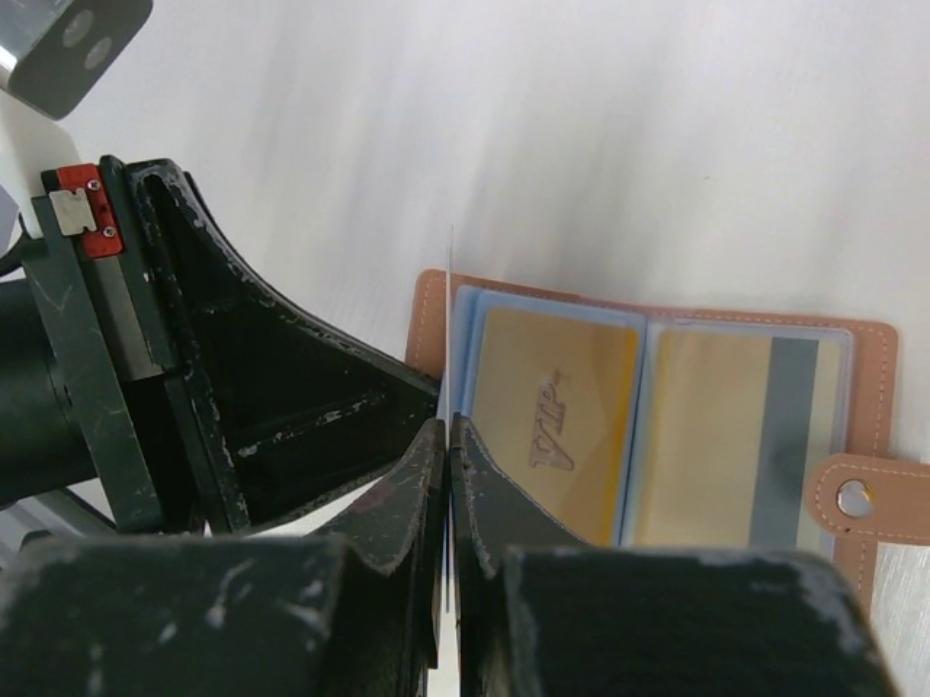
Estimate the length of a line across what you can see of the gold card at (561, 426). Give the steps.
Actual size ≈ 5.4 cm
Edges: (470, 413), (630, 437)
Size in the image = sqrt((630 - 470)^2 + (437 - 413)^2) = 162 px
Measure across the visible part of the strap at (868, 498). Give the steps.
Actual size ≈ 2.2 cm
Edges: (865, 539), (872, 458)
Size in the image = sqrt((872 - 865)^2 + (539 - 458)^2) = 81 px
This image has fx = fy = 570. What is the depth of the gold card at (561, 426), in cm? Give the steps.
Depth = focal length * actual size / size in the image = 570 * 5.4 / 162 = 19.0 cm
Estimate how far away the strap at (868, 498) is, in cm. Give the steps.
Depth = focal length * actual size / size in the image = 570 * 2.2 / 81 = 15.5 cm
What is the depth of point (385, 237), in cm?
26.9
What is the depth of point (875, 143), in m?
0.181
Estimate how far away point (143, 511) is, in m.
0.132
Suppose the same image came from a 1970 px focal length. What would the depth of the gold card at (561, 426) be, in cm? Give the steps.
Depth = focal length * actual size / size in the image = 1970 * 5.4 / 162 = 65.7 cm
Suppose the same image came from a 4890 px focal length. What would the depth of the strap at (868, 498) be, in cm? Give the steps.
Depth = focal length * actual size / size in the image = 4890 * 2.2 / 81 = 132.8 cm
